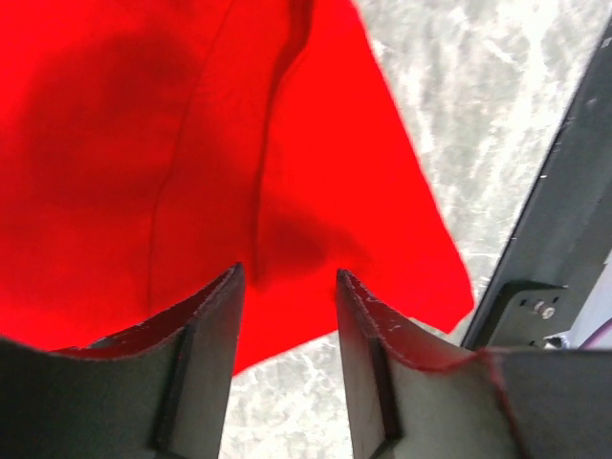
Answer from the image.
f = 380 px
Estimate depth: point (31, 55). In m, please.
Depth: 0.100 metres.
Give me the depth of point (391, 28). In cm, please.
Around 14.3 centimetres.
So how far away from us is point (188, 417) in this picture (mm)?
Approximately 80 millimetres.
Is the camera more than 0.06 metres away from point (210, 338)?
Yes
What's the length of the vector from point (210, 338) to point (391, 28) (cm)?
Estimated: 12.9 centimetres.
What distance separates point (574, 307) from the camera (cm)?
It's 30.5 centimetres away.
